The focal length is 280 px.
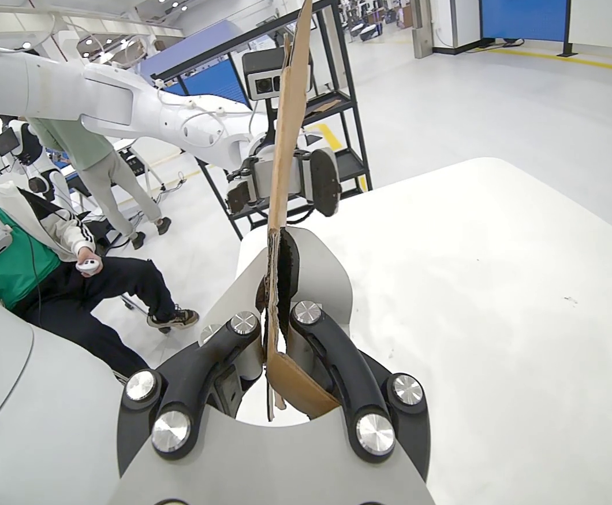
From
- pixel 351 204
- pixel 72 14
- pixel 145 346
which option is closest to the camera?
pixel 351 204

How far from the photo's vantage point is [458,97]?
8.971ft

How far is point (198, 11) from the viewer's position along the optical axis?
4678 millimetres

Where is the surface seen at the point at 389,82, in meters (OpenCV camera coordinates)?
(1.115, -2.340, 3.869)

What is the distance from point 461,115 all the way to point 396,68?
2416mm

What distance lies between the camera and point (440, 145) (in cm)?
215.9

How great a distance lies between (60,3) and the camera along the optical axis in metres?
3.736

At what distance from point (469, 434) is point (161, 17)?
702.4cm

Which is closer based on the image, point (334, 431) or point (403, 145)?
point (334, 431)

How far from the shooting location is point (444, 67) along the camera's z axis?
3.587 metres

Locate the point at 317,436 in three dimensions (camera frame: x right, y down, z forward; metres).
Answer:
(0.002, 0.041, 0.061)

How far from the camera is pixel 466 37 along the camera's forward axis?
3.650 meters

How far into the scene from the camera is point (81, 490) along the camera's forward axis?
0.256m

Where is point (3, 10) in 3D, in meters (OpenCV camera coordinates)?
(-4.040, -3.278, 2.942)

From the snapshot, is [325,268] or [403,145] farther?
[403,145]

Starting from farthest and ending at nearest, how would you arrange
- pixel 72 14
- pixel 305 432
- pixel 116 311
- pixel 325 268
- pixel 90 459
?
pixel 72 14
pixel 116 311
pixel 90 459
pixel 325 268
pixel 305 432

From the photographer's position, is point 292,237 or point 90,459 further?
point 90,459

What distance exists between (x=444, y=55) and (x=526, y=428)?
5095 mm

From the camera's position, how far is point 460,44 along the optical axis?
3.695 metres

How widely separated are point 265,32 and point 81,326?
49.65 inches

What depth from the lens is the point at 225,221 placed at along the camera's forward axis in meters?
2.372

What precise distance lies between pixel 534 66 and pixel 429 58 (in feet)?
5.980

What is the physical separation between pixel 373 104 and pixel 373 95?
13.57 inches
